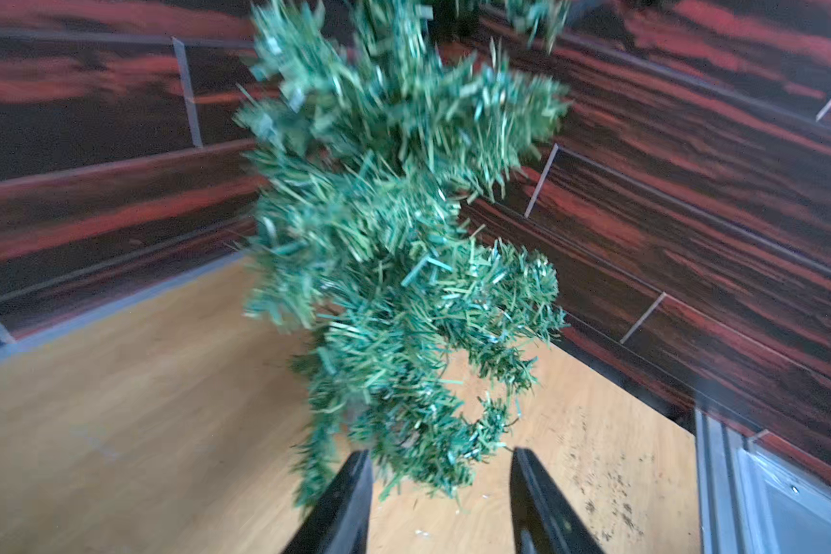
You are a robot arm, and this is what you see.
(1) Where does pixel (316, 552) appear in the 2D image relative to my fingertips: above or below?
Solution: below
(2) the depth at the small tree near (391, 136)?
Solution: 12.6 cm
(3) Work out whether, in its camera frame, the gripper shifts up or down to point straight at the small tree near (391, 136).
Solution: up
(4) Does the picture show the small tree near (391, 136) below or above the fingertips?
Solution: above
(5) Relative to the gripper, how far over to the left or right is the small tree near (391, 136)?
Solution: left: 1.7 cm
